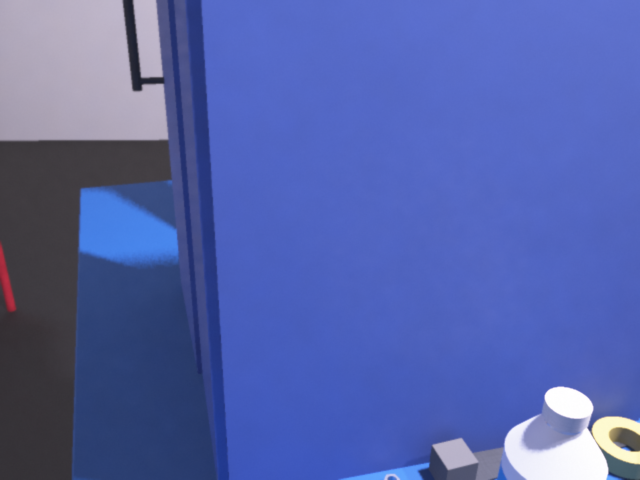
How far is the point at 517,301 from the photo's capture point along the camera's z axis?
517 millimetres

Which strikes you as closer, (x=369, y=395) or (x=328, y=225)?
(x=328, y=225)

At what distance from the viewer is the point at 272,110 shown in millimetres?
394

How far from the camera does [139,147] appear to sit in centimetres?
390.5

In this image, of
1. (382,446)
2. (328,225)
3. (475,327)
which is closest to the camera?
(328,225)

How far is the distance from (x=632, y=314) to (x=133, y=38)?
566mm

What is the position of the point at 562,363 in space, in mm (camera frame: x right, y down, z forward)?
(219, 111, 563)

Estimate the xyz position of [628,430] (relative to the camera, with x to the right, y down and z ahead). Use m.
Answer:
(0.294, 0.181, 0.595)

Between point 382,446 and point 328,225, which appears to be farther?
point 382,446

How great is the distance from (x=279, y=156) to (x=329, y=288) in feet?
0.366

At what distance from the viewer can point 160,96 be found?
3.929 m

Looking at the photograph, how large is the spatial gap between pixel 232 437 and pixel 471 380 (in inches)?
8.26

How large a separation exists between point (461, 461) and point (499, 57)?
33.5 centimetres

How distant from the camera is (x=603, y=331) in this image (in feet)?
1.831

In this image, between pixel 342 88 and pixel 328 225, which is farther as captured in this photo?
pixel 328 225

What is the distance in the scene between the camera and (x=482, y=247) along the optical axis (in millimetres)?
483

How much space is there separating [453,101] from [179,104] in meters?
0.249

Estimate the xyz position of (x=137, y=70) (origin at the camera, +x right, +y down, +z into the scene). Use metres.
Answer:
(-0.200, -0.185, 0.683)

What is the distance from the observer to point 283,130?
15.80 inches

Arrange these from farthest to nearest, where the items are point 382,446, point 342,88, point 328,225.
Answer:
point 382,446
point 328,225
point 342,88

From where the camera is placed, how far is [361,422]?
534 millimetres

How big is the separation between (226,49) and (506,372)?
0.365 m

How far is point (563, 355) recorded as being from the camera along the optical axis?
22.01 inches
